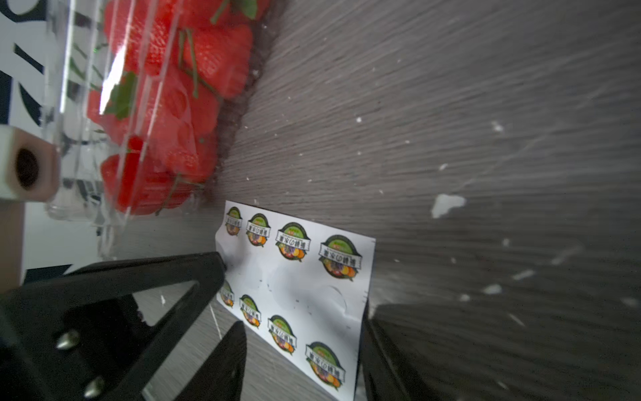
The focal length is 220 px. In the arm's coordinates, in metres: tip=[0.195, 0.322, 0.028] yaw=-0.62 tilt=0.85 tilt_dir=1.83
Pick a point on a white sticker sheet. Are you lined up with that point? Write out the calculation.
White sticker sheet: at (295, 295)
Where the gripper would land, going straight down: (310, 330)
Gap right in the image ≈ -0.022 m
Gap up in the image ≈ 0.005 m
Image right, in the arm's axes = (cos(yaw), sin(yaw)) = (cos(-0.62), sin(-0.62)) = (0.814, -0.581)
Image up, in the arm's axes = (-sin(yaw), cos(yaw)) = (0.581, 0.814)
Move = gap right × image right + gap up × image up = -0.022 × (0.814, -0.581) + 0.005 × (0.581, 0.814) = (-0.015, 0.017) m
Goal = tip + move = (0.195, 0.322) + (-0.015, 0.017) = (0.180, 0.339) m
Length of the move = √((-0.015)² + 0.017²) = 0.023 m
Lined up (within 0.02 m)? 0.023 ≥ 0.02, so no
